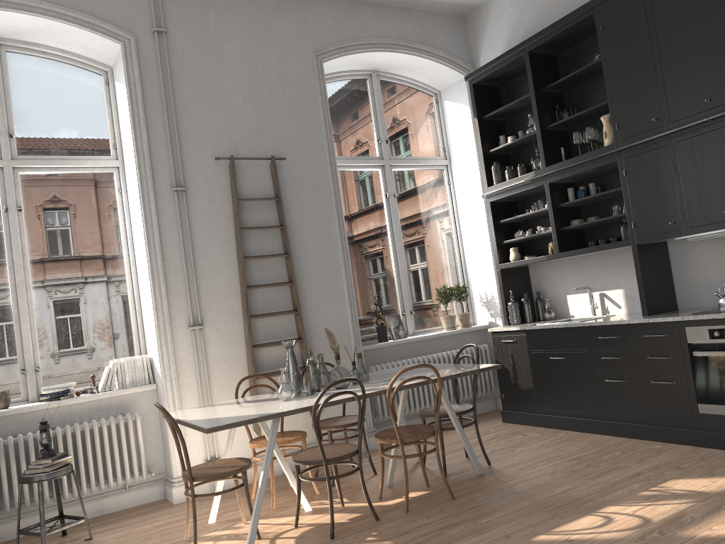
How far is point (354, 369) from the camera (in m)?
4.60
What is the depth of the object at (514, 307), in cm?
635.8
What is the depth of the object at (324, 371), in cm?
460.6
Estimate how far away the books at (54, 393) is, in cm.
493.2
